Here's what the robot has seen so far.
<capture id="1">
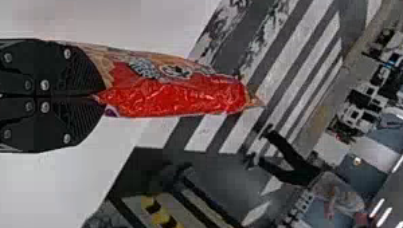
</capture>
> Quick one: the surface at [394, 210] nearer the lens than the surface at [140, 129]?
no
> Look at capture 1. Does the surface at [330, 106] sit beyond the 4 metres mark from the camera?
yes
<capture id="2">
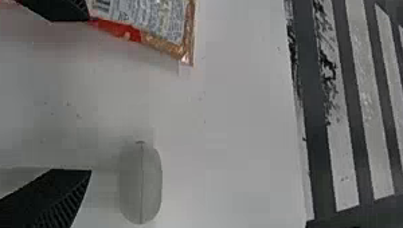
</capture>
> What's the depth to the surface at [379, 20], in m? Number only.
3.63
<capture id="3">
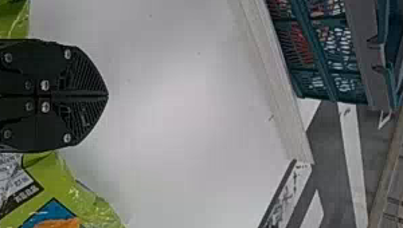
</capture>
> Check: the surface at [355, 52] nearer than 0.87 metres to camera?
yes
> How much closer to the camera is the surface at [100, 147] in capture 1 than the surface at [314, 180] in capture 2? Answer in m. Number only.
1.50
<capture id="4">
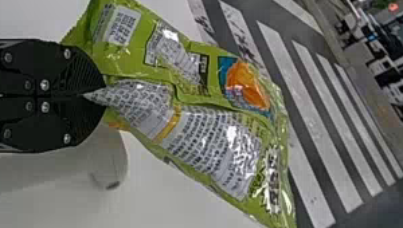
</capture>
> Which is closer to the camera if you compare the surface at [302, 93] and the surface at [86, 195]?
surface at [86, 195]
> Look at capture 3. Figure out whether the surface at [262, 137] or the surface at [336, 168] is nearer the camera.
surface at [262, 137]
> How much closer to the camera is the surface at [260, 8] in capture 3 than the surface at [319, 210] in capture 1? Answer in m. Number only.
13.83
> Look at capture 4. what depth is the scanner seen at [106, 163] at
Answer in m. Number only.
0.36
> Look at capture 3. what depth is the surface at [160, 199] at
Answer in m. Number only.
0.33
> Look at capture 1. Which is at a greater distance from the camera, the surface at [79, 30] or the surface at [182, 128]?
surface at [182, 128]
